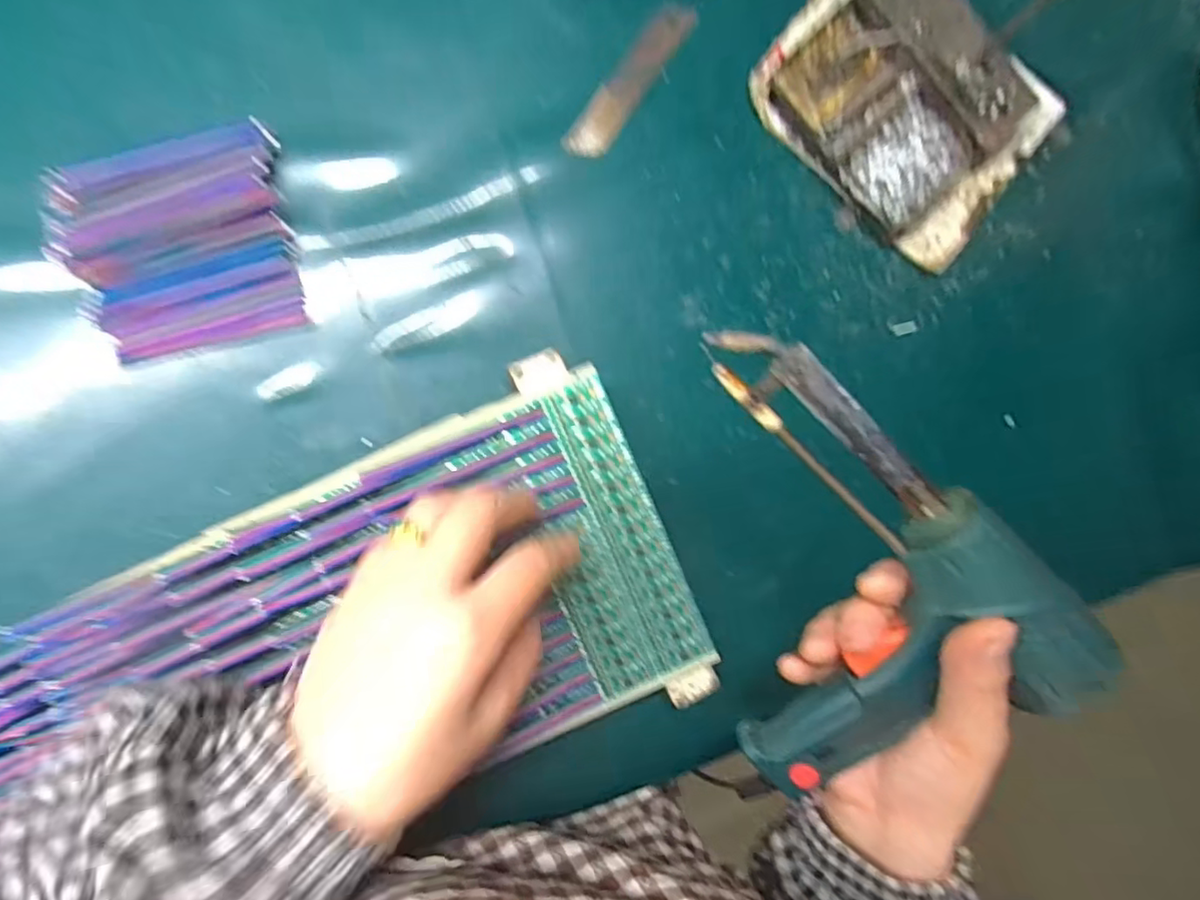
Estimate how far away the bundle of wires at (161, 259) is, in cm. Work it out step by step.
Edge pixels: (49, 255), (282, 202)
Real size ≈ 11.7 cm
Apparent size = √((282 - 49)² + (255 - 202)²) = 239 px
Focal length ≈ 620 px
Depth = focal length · real size / apparent size = 620 · 11.7 / 239 = 30.4 cm
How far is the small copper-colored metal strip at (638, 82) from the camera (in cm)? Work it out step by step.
Edge pixels: (683, 7), (576, 156)
Real size ≈ 9.7 cm
Apparent size = √((683 - 576)² + (156 - 7)²) = 183 px
Depth = focal length · real size / apparent size = 620 · 9.7 / 183 = 32.9 cm
